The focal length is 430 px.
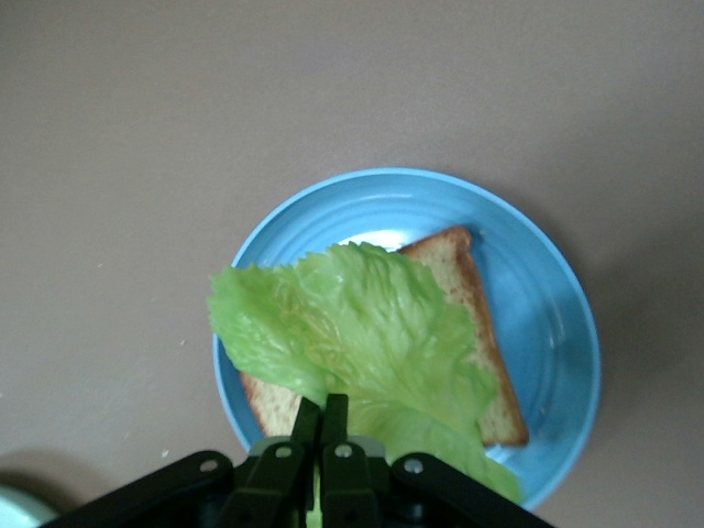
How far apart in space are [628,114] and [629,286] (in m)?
0.083

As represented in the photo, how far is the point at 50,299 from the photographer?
310 millimetres

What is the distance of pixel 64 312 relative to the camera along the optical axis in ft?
1.012

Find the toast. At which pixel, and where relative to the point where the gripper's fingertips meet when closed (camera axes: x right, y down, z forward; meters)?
[505, 416], offset (0.085, 0.014, 0.044)

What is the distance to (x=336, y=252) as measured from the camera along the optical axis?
0.156m

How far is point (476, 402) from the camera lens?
159mm

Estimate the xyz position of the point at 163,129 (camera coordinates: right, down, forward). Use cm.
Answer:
(-12.1, -8.7, 26.8)

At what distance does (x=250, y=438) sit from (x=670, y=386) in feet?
0.743

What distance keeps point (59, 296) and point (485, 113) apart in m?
0.313

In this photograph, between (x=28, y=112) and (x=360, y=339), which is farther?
(x=28, y=112)

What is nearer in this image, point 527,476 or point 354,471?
point 354,471

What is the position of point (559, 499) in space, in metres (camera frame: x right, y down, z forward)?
(0.112, 0.129, 0.231)

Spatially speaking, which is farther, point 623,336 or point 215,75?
point 215,75

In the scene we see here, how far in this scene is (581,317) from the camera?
0.640 feet

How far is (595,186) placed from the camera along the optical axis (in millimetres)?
209

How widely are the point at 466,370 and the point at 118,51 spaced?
0.285 metres

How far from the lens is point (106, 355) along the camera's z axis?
0.303 metres

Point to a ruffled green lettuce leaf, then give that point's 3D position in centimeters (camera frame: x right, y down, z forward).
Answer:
(352, 323), at (-0.1, 2.0, 14.9)

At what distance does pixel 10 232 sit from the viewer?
313mm
